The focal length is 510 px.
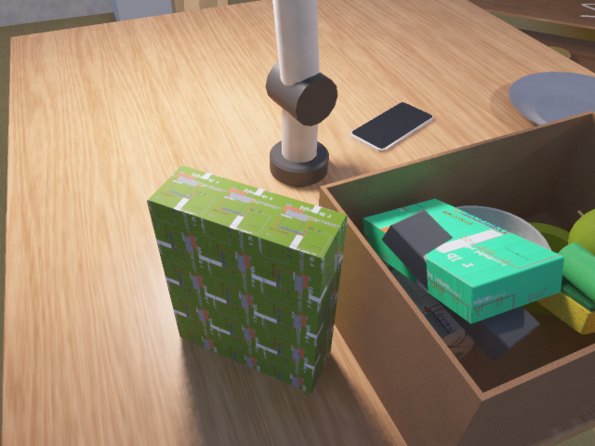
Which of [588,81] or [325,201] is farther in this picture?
[588,81]

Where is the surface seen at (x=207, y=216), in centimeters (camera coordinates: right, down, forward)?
(-7.7, -0.6, 43.2)

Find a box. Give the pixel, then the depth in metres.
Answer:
[474,262], 0.449 metres

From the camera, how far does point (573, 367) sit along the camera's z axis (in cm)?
40.7

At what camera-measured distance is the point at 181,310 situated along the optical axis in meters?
0.550

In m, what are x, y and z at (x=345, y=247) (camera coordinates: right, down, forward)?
(0.048, 0.025, 0.519)

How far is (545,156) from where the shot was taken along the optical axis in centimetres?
67.1

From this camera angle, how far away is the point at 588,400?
0.511m

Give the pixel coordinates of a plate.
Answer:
[578,98]

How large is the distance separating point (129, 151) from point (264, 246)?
532 millimetres

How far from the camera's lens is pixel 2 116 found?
2.121 m

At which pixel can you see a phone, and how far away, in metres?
(391, 126), 0.915 metres

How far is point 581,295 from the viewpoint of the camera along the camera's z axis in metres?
0.517

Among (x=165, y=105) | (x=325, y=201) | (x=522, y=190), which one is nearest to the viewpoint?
(x=325, y=201)

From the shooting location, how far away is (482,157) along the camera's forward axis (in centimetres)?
61.6

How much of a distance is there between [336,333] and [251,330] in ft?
0.432

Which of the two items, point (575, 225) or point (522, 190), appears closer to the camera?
point (575, 225)

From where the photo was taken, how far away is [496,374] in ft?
1.869

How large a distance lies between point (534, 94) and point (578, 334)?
0.563 meters

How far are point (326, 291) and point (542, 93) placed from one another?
784mm

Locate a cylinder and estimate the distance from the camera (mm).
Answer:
(589, 273), 496 mm
